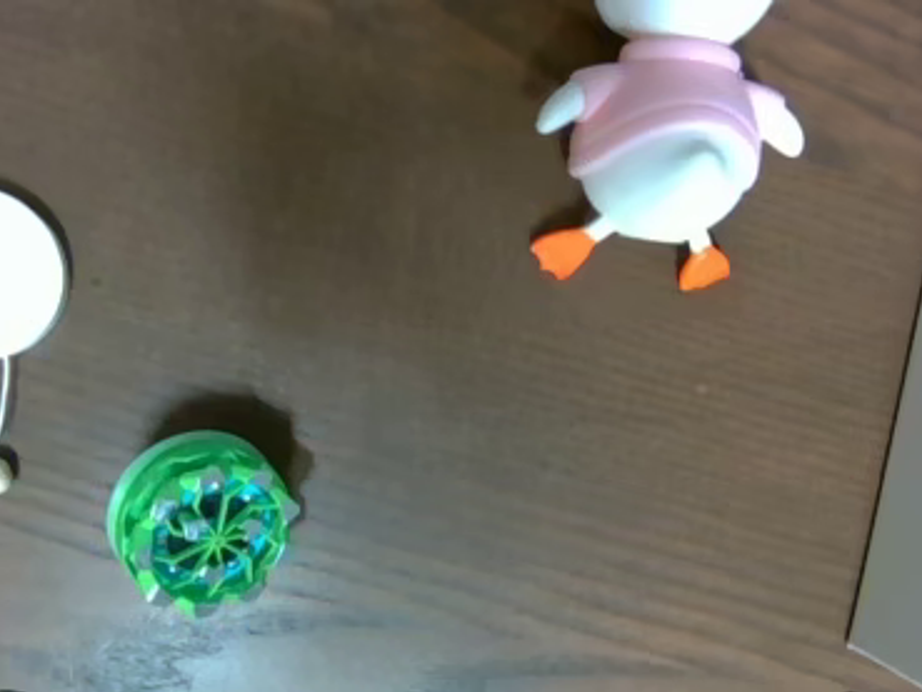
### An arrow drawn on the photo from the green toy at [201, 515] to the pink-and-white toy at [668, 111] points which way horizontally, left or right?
right

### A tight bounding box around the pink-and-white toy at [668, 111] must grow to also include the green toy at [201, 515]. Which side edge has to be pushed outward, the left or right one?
left

